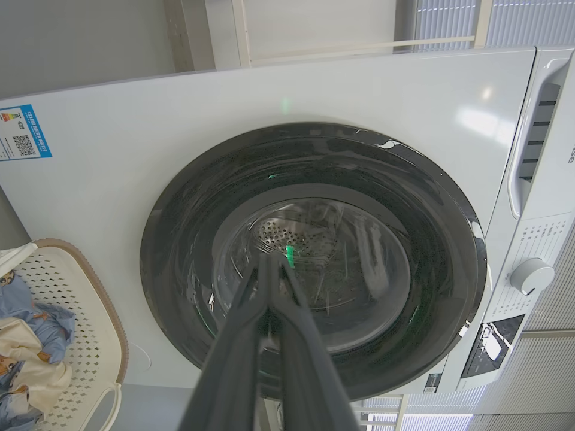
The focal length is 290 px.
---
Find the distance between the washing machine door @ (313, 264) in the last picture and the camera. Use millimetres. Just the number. 465
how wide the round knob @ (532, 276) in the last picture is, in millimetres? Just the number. 50
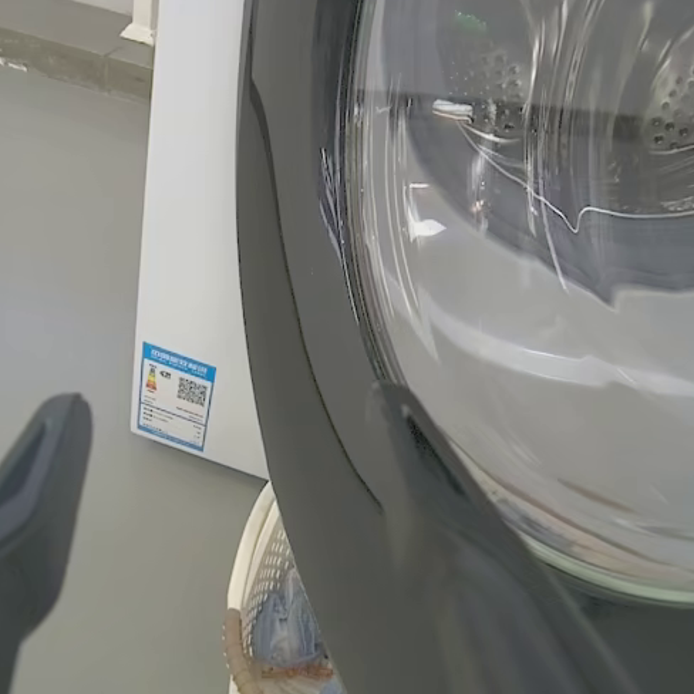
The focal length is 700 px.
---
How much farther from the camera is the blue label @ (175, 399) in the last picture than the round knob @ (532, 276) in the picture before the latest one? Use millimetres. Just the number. 193
